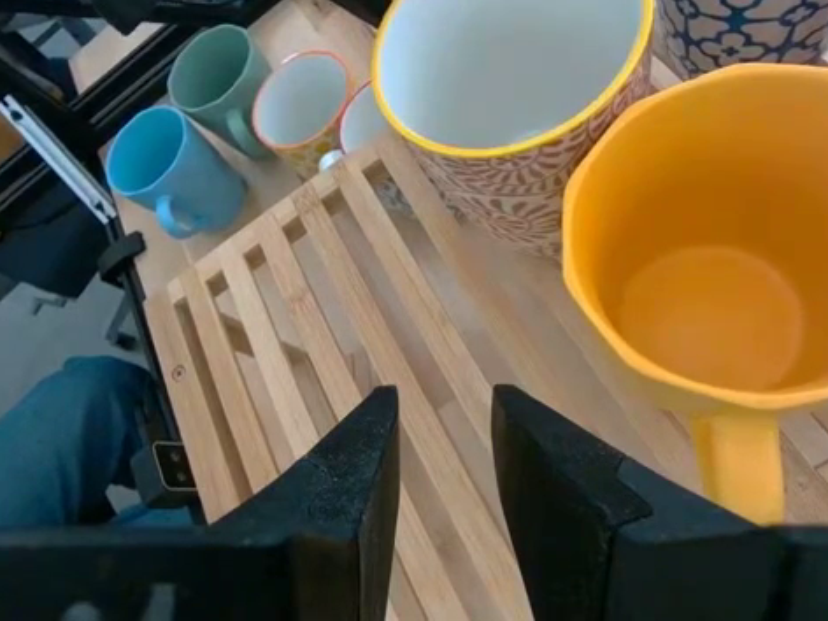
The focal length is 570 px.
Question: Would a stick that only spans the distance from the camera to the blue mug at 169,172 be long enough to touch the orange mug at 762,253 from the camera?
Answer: yes

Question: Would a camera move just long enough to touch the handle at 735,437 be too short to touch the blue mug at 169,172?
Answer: yes

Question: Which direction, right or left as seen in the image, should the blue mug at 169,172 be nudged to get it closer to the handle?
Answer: right

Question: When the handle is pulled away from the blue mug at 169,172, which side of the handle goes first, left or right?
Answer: right

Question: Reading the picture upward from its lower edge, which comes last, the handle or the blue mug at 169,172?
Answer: the blue mug

